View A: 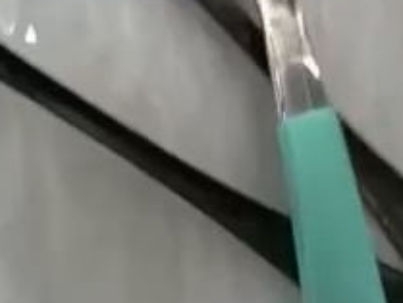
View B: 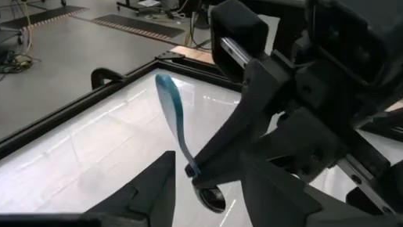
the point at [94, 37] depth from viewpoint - 132.6in
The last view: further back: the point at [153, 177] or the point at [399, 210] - the point at [399, 210]
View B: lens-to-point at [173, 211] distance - 3.7in
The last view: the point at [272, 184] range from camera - 3.0in
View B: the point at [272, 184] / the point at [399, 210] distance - 3.8in
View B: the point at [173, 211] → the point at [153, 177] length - 0.9in
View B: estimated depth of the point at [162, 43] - 133.2in
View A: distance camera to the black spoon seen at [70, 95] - 4.2in
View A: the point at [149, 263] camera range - 4.4in
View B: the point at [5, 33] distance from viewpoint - 109.7in
